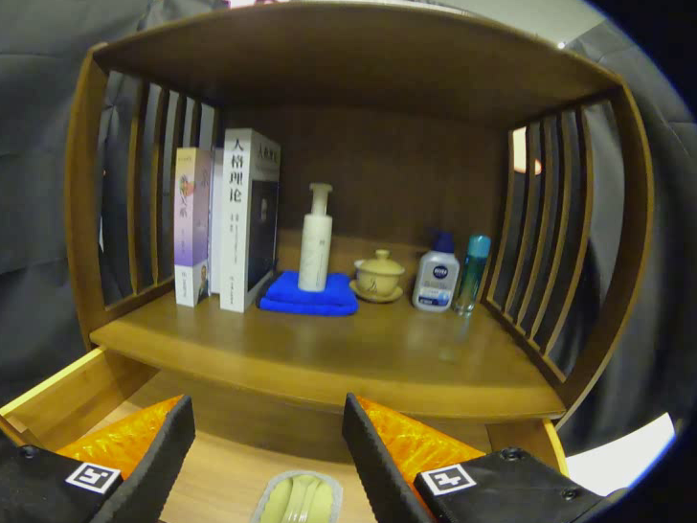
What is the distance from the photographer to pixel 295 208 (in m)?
0.546

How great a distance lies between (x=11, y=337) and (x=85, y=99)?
78.2cm

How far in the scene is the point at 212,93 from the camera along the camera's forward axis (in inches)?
15.64

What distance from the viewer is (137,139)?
0.969 ft

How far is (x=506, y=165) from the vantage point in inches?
18.98

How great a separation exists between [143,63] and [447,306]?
57.4 cm

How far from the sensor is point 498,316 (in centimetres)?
45.9

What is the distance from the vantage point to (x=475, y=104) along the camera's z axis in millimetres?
392

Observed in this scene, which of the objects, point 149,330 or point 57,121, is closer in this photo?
point 149,330

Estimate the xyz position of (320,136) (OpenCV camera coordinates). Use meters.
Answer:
(-0.039, -0.254, 0.516)

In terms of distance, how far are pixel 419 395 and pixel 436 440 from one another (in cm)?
17.3

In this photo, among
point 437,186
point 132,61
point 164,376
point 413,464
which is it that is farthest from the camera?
point 437,186

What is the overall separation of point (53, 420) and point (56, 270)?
0.658 m

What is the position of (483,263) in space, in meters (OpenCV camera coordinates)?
(0.216, 0.001, 0.464)

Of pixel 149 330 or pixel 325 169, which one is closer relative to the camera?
pixel 149 330

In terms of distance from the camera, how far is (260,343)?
1.034 ft

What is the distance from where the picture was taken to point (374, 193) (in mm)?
537

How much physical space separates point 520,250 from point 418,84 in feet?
0.992

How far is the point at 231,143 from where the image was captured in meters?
0.337

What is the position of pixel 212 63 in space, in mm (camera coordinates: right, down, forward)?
(-145, -284, 284)

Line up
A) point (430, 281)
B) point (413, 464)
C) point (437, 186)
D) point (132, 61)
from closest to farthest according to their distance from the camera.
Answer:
1. point (413, 464)
2. point (132, 61)
3. point (430, 281)
4. point (437, 186)

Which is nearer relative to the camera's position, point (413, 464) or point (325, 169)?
point (413, 464)

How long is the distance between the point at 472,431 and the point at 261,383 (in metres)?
0.280
